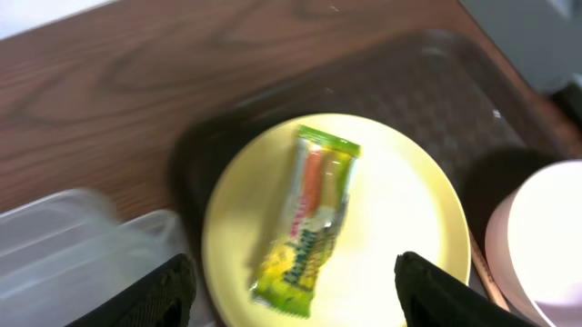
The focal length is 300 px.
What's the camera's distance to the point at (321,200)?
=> 23.2 centimeters
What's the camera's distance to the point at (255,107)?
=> 26.3 centimeters
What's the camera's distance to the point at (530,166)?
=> 24.8 centimeters
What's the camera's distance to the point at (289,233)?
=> 22.4 centimeters
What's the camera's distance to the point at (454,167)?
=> 24.8 centimeters
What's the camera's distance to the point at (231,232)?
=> 22.1 centimeters
